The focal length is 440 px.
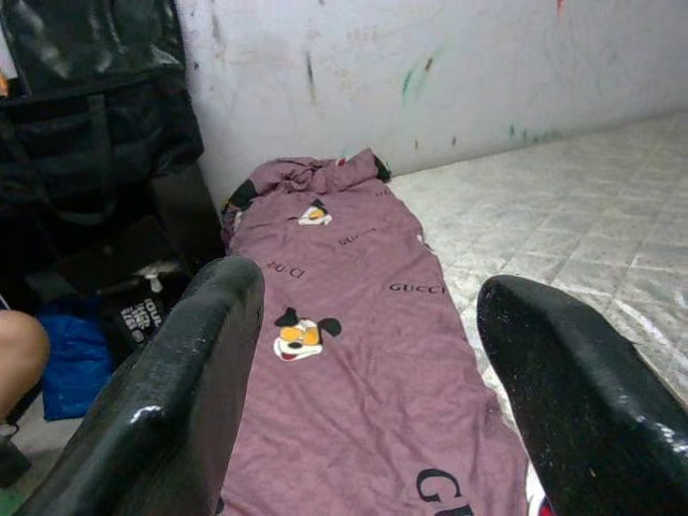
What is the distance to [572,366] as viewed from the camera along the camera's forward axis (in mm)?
66

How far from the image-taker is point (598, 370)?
62 millimetres

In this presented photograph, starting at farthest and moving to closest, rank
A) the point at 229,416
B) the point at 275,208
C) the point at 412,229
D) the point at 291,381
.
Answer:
the point at 275,208
the point at 412,229
the point at 291,381
the point at 229,416

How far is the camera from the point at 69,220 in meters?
0.970

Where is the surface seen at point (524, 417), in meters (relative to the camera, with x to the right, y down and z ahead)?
(0.034, 0.031, 0.084)

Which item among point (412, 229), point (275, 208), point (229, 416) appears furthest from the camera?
point (275, 208)

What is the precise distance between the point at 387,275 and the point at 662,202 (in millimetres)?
609

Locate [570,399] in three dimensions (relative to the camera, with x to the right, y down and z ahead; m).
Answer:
(0.034, 0.022, 0.067)

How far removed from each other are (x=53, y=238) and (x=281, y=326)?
646 mm

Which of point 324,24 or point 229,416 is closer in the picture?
point 229,416

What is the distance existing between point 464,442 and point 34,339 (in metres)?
0.732

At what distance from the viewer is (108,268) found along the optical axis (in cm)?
106.6

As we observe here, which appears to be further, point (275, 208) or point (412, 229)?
point (275, 208)

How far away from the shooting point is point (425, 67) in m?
1.290

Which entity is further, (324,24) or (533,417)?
(324,24)

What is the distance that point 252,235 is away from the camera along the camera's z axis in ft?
3.654

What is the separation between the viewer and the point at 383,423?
1.768 ft

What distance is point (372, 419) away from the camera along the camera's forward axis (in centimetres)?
54.7

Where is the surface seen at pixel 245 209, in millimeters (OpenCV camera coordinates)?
(-301, -147, 1289)

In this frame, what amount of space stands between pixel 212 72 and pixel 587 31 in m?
1.107

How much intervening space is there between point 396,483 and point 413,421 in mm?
84

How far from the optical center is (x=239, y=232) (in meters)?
1.182

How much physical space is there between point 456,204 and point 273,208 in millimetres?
492
